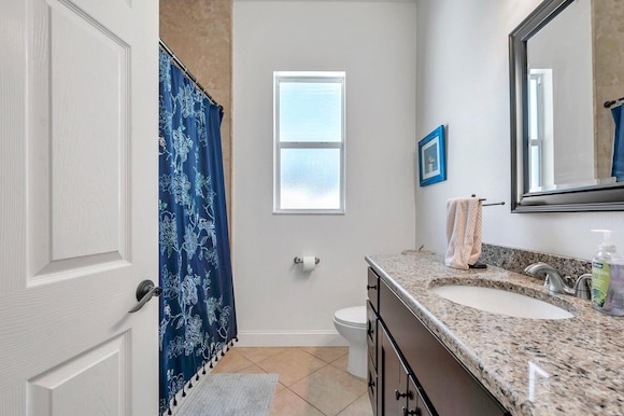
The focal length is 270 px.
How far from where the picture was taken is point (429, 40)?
6.47 ft

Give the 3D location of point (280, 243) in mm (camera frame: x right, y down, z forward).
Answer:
(-257, 295, 2259)

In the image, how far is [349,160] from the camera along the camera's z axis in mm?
2267

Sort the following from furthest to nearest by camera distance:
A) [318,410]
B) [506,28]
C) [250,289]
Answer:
[250,289] > [318,410] > [506,28]

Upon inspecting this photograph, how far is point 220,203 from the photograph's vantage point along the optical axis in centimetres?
192

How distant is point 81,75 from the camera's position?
2.07 ft

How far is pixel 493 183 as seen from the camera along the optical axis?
1.23m

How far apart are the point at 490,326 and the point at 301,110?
7.17 ft

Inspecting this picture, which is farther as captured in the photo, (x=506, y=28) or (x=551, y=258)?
(x=506, y=28)

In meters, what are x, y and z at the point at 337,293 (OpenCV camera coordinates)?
(0.22, 0.72, 2.23)

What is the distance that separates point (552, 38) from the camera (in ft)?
3.03

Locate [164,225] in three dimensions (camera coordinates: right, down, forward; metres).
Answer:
(-0.70, 0.09, 1.33)

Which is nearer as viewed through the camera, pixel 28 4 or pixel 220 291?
pixel 28 4

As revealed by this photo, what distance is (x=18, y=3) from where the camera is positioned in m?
0.52

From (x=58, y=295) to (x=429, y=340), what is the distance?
0.81m

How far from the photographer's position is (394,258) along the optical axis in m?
1.40

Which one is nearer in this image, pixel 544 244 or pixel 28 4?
pixel 28 4

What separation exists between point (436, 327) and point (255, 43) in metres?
2.47

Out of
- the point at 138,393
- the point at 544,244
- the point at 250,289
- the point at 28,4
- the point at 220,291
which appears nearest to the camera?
the point at 28,4

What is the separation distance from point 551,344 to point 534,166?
0.80 meters

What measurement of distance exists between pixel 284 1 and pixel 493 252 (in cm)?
240

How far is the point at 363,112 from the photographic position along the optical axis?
7.44ft

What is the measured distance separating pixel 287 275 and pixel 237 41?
1.97m
